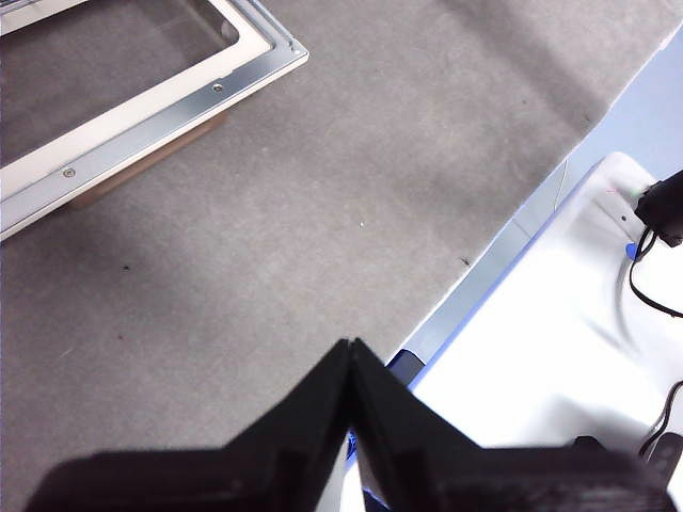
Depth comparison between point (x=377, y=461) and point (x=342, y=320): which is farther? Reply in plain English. It's point (x=342, y=320).
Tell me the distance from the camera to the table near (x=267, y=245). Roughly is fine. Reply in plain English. Somewhere near 38 cm.
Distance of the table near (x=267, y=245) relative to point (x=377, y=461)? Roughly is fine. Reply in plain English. Looks like 30 cm.
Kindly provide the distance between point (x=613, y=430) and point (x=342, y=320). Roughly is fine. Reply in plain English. Roughly 25 cm in a straight line.
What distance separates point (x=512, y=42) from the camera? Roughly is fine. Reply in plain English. About 54 cm from the camera.
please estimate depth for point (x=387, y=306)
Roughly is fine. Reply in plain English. Estimated at 39 cm.
